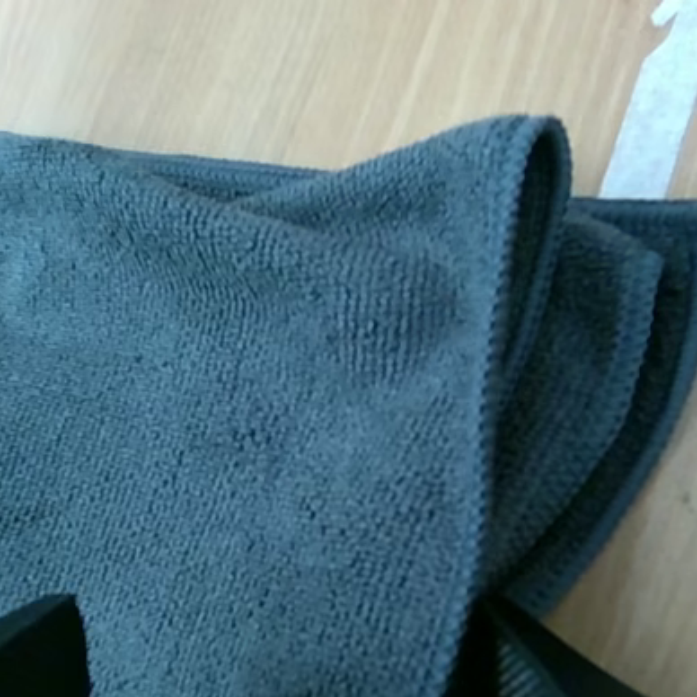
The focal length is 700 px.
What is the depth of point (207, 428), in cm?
14.6
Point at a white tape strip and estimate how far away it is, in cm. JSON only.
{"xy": [669, 81], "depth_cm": 12.8}
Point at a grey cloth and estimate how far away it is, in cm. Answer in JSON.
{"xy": [270, 412], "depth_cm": 14.0}
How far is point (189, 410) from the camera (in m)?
0.15
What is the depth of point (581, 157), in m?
0.13
